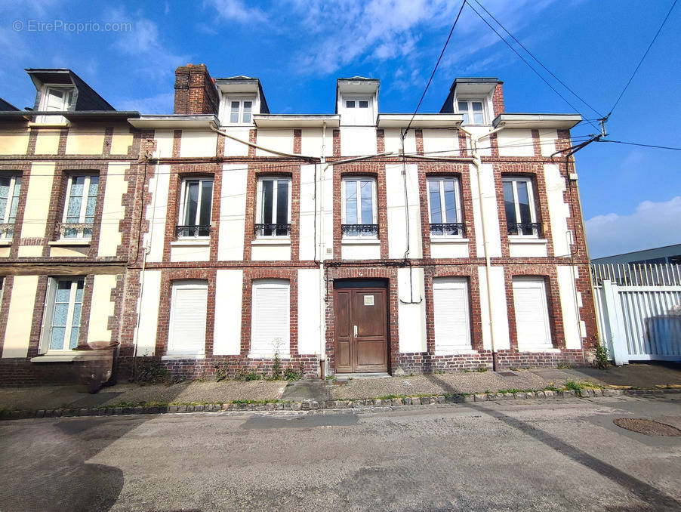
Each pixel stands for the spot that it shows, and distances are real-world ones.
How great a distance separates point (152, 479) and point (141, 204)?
747cm

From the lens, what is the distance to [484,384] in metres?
6.86

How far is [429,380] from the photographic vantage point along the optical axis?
7.25m

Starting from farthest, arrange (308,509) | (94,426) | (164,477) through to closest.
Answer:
(94,426), (164,477), (308,509)

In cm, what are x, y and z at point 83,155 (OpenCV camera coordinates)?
(-747, -291, 889)

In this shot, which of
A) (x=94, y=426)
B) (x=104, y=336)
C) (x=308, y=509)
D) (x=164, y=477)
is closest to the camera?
(x=308, y=509)

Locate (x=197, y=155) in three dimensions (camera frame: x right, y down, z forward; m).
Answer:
(-4.23, -2.98, 9.05)

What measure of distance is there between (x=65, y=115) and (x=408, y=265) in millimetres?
10627

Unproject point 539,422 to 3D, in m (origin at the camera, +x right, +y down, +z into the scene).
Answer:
(3.21, 2.69, 4.93)

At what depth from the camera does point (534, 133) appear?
30.6 feet

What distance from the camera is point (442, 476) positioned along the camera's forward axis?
334 cm

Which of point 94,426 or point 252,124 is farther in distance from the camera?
point 252,124

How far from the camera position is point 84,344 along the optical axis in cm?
751

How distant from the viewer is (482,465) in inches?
140

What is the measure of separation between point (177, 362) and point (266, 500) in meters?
5.93

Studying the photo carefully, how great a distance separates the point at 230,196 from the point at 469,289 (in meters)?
7.23

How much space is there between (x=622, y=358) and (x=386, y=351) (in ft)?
20.6

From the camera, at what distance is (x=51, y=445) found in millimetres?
4605

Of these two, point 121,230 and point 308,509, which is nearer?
point 308,509

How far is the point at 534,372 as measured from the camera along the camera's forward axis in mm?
7645

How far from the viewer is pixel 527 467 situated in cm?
352

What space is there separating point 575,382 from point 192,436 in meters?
7.91
